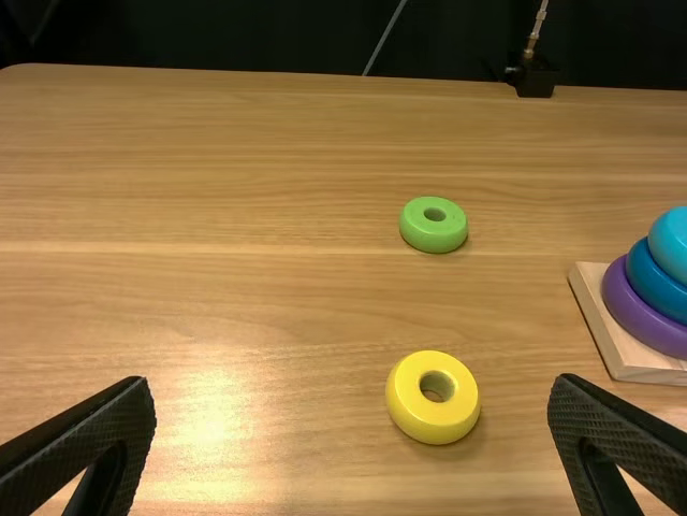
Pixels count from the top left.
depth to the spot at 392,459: 20.4 centimetres
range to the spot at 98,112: 45.4 centimetres
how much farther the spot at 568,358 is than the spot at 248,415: 3.6 centimetres
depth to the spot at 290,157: 40.6 centimetres
